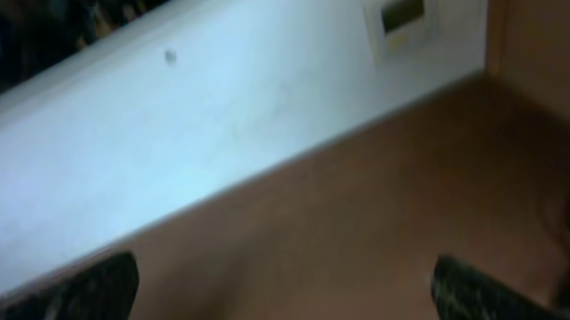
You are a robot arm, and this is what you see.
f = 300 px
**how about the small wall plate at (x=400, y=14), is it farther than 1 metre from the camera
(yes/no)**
No

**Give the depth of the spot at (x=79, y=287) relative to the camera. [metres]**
0.069 metres or so.

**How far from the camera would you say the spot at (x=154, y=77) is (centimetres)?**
About 53.1 centimetres.

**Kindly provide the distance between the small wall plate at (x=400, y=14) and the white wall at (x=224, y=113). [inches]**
Best guess: 14.8 inches.

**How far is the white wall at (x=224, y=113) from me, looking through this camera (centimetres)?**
I'd estimate 60.7 centimetres.

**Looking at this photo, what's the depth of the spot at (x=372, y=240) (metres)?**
It's about 0.521 metres away.

